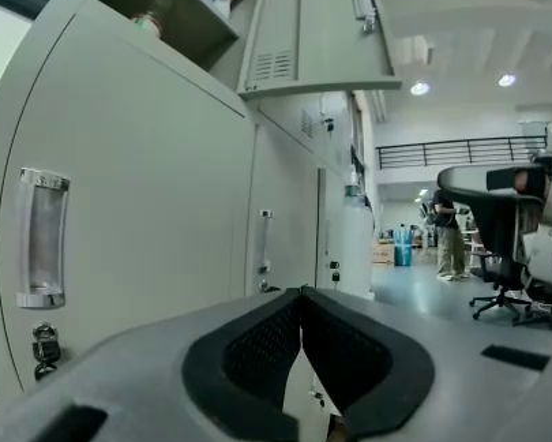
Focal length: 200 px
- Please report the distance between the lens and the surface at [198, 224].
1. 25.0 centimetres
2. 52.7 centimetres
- 1
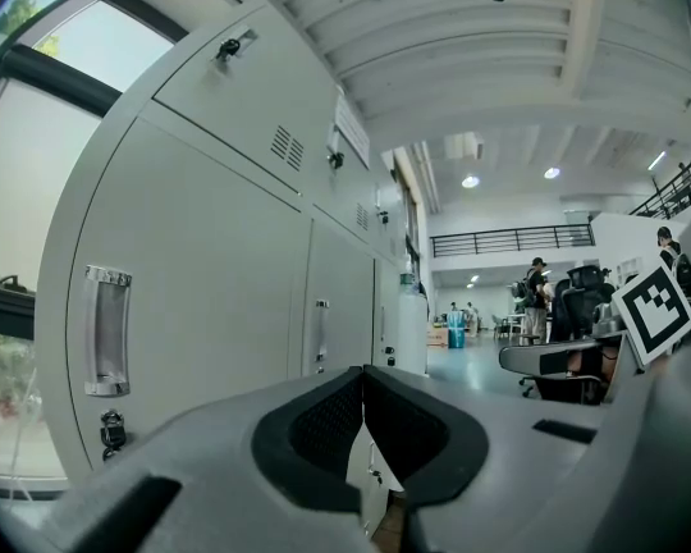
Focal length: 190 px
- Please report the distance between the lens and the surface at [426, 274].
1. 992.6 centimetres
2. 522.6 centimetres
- 2
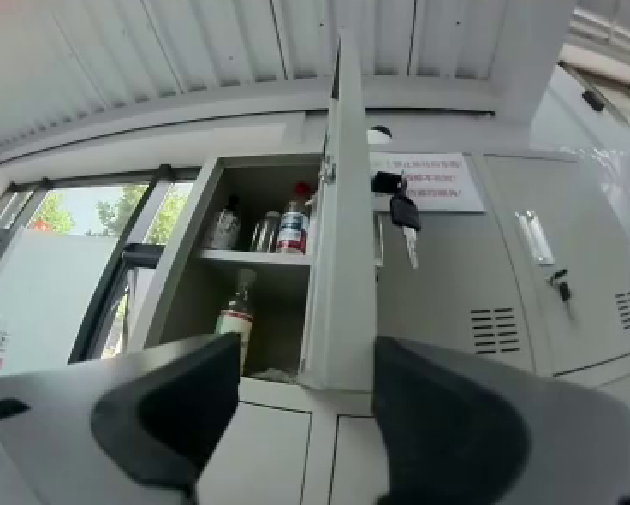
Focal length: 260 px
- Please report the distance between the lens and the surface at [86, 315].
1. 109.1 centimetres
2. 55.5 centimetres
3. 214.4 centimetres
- 1
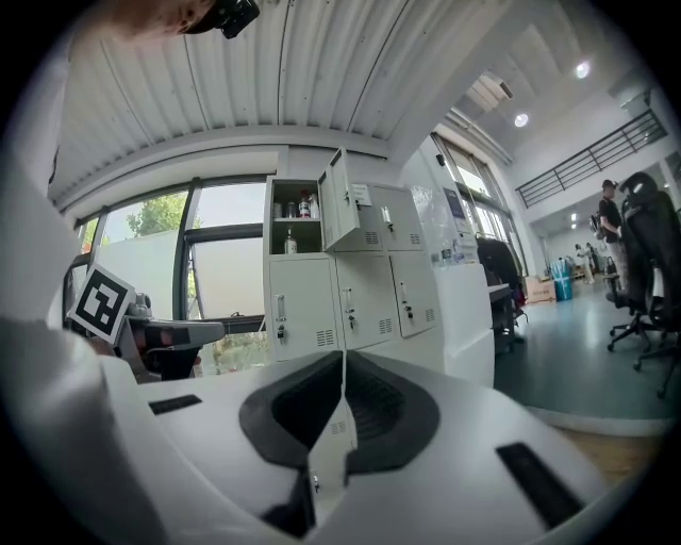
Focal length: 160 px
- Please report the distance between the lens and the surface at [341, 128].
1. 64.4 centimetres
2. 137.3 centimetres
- 2
